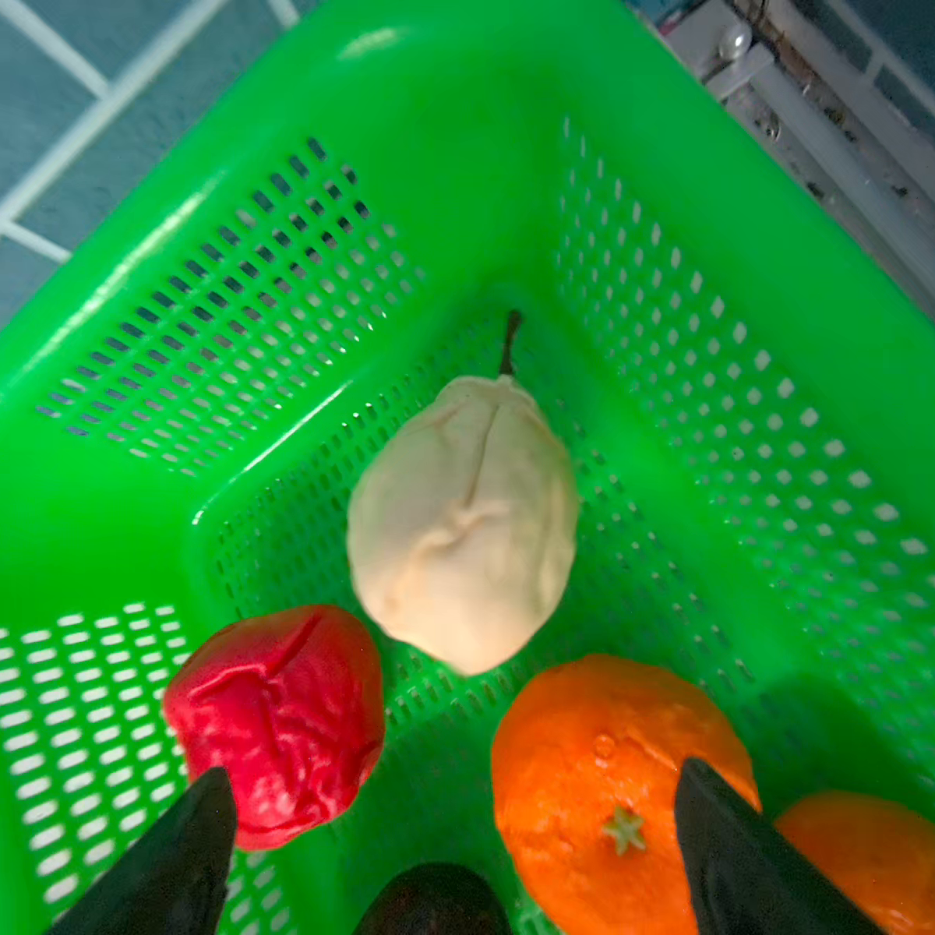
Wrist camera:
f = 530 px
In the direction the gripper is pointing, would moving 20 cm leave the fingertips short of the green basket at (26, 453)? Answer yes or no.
No

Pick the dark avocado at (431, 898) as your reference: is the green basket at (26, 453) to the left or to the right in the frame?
Left

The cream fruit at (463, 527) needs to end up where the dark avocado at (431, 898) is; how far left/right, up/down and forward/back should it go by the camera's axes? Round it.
1 cm left, 11 cm down and 2 cm forward

